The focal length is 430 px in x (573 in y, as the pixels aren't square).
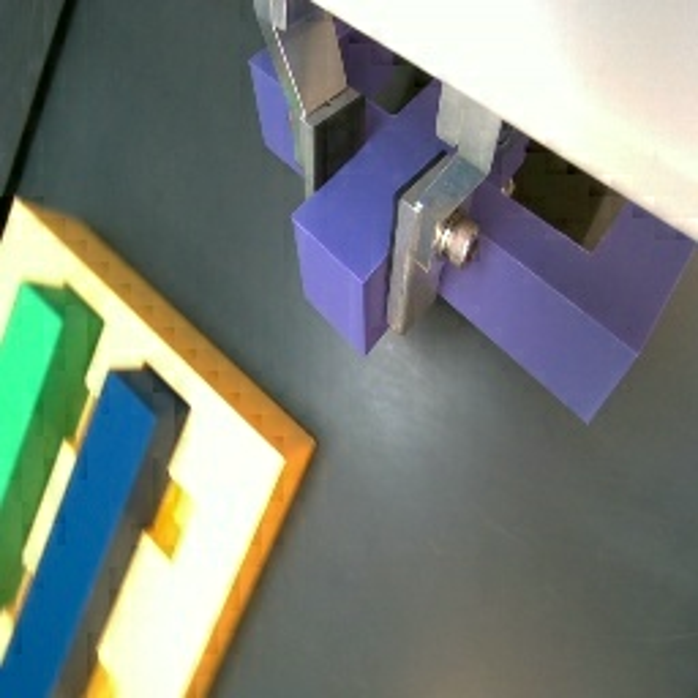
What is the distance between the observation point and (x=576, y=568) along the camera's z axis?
23.6 centimetres

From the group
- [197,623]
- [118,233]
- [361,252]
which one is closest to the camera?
[361,252]

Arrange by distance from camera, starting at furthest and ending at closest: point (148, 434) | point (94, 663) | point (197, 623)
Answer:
1. point (94, 663)
2. point (197, 623)
3. point (148, 434)

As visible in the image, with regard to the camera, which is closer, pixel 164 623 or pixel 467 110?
pixel 467 110

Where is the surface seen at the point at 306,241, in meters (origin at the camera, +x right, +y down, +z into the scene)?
(-0.012, -0.028, 0.145)

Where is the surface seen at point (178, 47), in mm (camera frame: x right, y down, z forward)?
(-119, -168, 311)

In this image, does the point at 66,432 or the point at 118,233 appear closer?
the point at 66,432

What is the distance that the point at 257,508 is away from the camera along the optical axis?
233 mm

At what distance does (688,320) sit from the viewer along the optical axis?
222 mm

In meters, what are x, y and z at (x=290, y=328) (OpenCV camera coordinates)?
(-0.034, -0.012, 0.285)

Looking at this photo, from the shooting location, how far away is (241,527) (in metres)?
0.236

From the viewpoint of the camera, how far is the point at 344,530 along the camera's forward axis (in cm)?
27.4

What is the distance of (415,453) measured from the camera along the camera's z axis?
26.2cm

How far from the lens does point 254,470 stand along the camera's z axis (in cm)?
23.3

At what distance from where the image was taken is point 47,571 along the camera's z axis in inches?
9.43

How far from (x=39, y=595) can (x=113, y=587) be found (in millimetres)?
38

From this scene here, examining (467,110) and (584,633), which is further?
(584,633)

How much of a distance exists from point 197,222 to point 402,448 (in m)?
0.186

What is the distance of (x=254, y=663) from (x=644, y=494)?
0.254 m

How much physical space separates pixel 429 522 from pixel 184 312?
0.659ft

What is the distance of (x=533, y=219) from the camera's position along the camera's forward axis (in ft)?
0.459

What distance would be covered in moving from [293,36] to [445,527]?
212mm

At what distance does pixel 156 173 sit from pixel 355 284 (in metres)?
0.245
